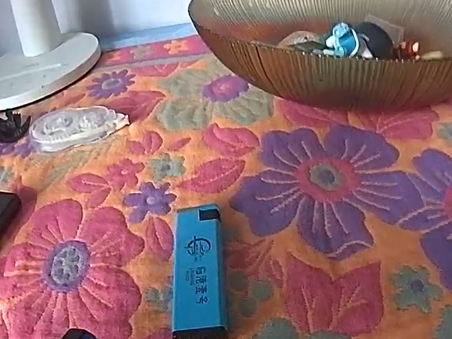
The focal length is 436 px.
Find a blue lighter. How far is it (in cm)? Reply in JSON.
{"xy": [198, 276], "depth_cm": 20.0}
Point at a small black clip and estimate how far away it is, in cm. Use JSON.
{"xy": [4, 126], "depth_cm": 31.1}
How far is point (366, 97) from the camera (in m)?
0.277
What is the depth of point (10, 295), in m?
0.204
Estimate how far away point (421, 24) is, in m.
0.392
